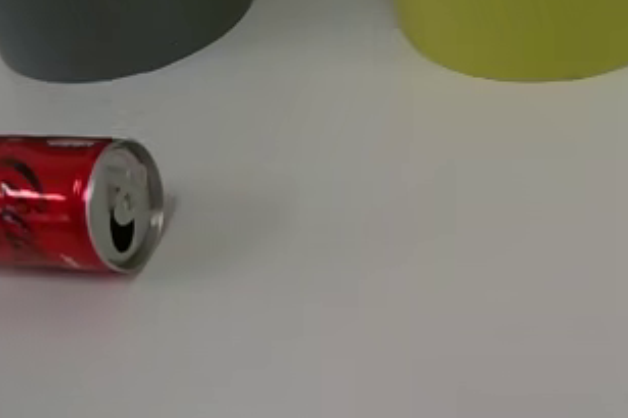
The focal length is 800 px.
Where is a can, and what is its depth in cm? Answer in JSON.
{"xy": [35, 200], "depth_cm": 29.5}
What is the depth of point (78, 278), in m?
0.328
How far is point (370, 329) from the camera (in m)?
0.292
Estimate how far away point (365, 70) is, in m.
0.415
